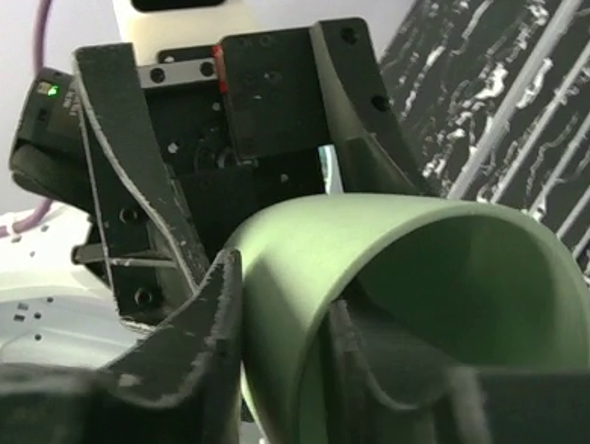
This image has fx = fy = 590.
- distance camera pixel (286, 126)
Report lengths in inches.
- It's roughly 9.4 inches from the lens.
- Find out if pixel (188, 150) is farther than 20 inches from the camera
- No.
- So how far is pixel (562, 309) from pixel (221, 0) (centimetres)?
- Roughly 17.9 centimetres in a straight line.
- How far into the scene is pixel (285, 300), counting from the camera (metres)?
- Maybe 0.120 metres.
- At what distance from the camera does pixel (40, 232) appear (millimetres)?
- Maybe 401 millimetres.
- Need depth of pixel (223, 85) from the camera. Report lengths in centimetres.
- About 23.4 centimetres.
